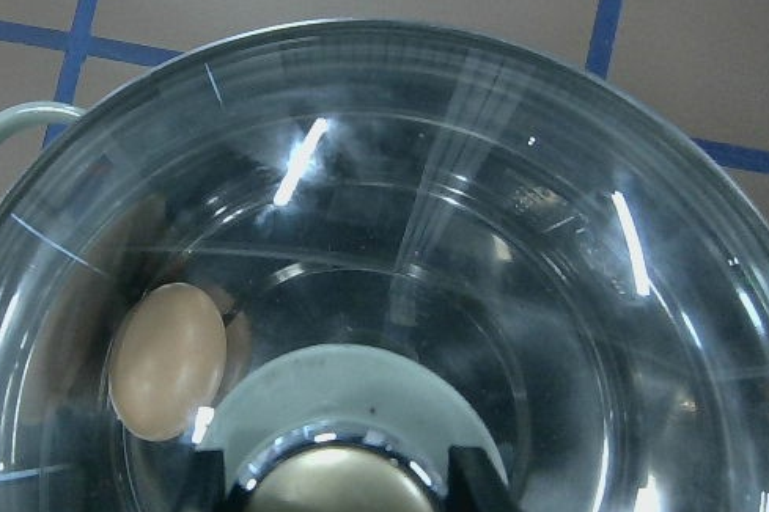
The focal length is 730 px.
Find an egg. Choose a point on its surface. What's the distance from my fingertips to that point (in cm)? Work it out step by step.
Where the fingertips would meet: at (333, 489), depth ~ 16.0 cm
Egg: at (170, 347), depth ~ 26.6 cm
Forward = object depth - fingertip depth = 26.6 - 16.0 = 10.6 cm
Right of the fingertips ~ -5.2 cm
Down from the fingertips ~ -1.3 cm
Straight-line distance = sqrt(forward**2 + right**2 + down**2) = sqrt(10.6**2 + (-5.2)**2 + (-1.3)**2) = 11.9 cm
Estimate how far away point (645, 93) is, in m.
0.324
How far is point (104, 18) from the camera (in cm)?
36.4
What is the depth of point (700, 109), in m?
0.319
